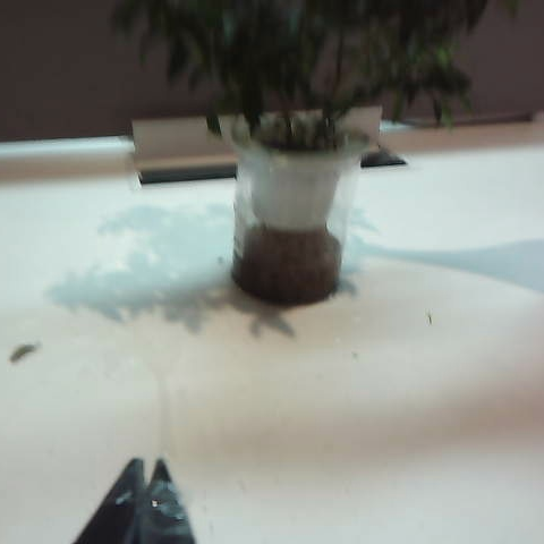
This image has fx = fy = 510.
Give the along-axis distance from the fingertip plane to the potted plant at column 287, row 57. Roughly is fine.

About 265 millimetres along the axis.

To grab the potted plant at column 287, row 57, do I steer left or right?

Right.

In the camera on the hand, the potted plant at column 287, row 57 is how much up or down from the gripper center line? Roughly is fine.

Should be 43 millimetres up.

